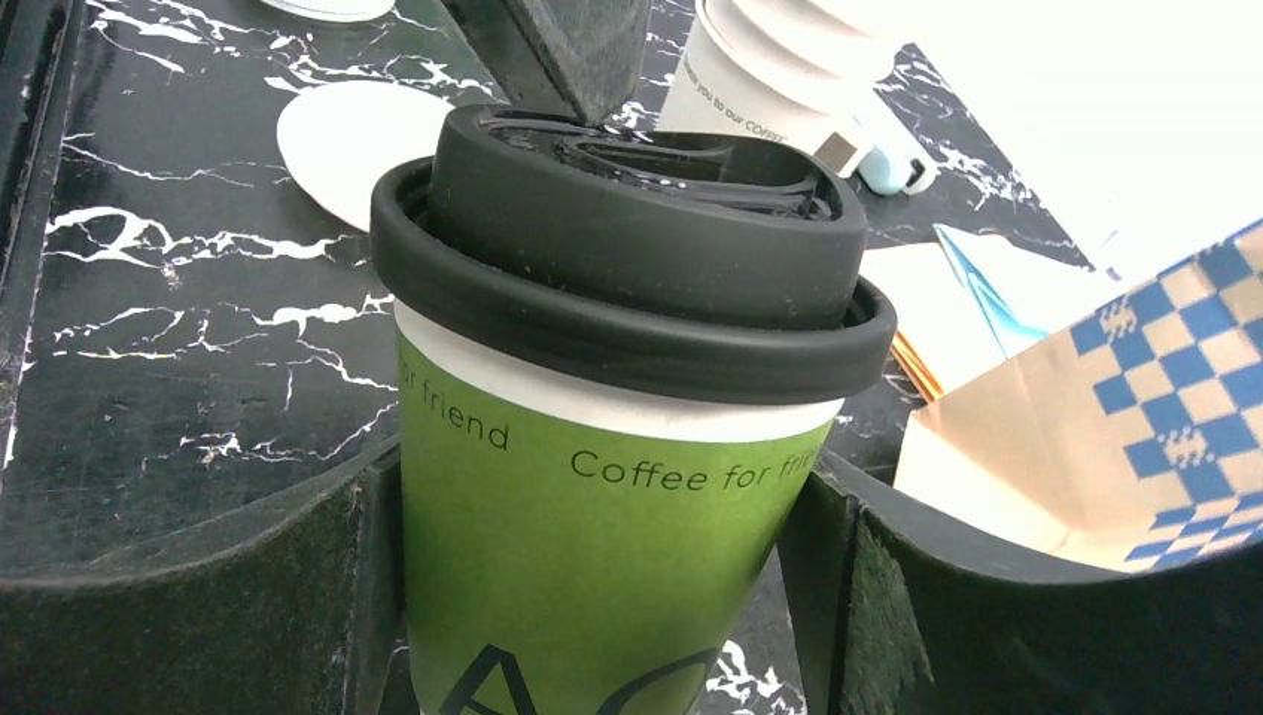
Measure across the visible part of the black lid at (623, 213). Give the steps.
Actual span ≈ 5.8 cm
Endpoints: (431, 186), (863, 248)
Span in pixels = sqrt((863 - 431)^2 + (248 - 186)^2) = 436 px
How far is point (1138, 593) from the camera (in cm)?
4.3
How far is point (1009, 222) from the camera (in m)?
0.543
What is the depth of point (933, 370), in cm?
36.9
